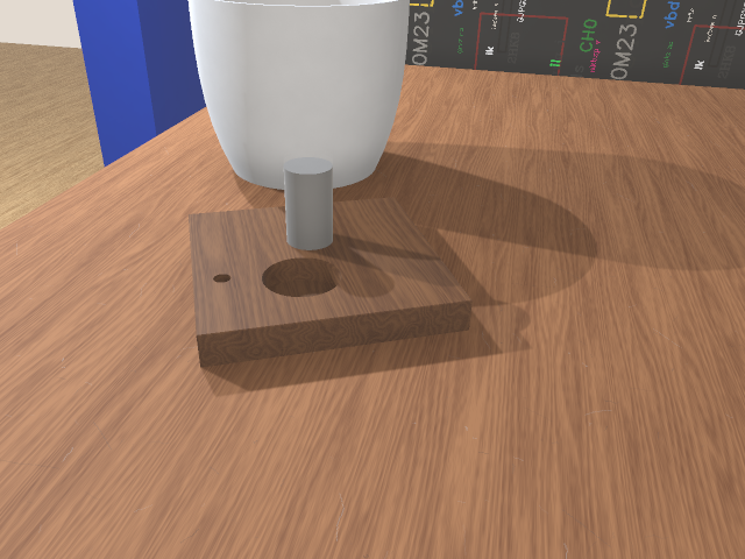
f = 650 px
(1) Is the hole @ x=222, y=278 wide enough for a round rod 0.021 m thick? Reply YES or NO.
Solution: NO
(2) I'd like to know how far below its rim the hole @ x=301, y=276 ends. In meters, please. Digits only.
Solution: 0.017
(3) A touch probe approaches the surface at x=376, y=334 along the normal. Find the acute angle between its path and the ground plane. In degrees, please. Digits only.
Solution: 0
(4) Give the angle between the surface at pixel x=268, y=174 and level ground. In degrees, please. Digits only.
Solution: 68
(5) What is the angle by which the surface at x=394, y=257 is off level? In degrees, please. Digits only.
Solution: 0
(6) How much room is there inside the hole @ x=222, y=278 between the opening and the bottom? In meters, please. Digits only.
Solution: 0.004
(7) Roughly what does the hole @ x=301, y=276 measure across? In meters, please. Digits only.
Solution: 0.050
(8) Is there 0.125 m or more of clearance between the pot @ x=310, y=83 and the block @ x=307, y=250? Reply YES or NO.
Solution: NO
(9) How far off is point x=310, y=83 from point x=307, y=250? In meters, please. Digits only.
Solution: 0.156
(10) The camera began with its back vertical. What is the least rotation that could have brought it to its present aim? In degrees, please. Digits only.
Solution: 30
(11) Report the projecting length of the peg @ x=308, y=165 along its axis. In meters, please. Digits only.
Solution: 0.054
